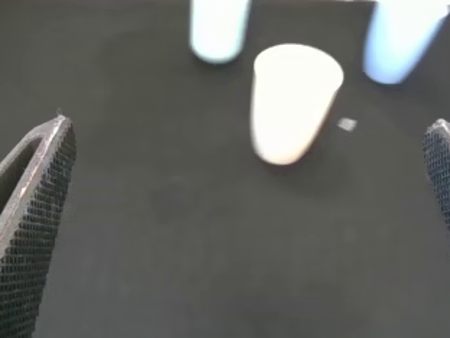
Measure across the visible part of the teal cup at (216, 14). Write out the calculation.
Actual size ≈ 6.7 cm
Edge pixels: (191, 13), (247, 16)
Size in pixels = √((247 - 191)² + (16 - 13)²) = 56 px
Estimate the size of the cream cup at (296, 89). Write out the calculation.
Actual size ≈ 11.6 cm
Edge pixels: (289, 164), (301, 44)
Size in pixels = √((301 - 289)² + (164 - 44)²) = 121 px
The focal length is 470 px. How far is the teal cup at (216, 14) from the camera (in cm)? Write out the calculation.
Distance = focal length · actual size / size in pixels = 470 · 6.7 / 56 = 56.2 cm
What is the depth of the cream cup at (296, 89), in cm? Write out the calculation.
Distance = focal length · actual size / size in pixels = 470 · 11.6 / 121 = 45.1 cm
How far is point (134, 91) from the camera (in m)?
0.553
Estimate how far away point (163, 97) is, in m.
0.550
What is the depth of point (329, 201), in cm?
45.3
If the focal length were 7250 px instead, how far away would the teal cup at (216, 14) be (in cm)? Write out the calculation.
Distance = focal length · actual size / size in pixels = 7250 · 6.7 / 56 = 867.4 cm
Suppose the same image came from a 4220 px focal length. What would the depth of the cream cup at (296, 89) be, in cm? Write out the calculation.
Distance = focal length · actual size / size in pixels = 4220 · 11.6 / 121 = 404.6 cm
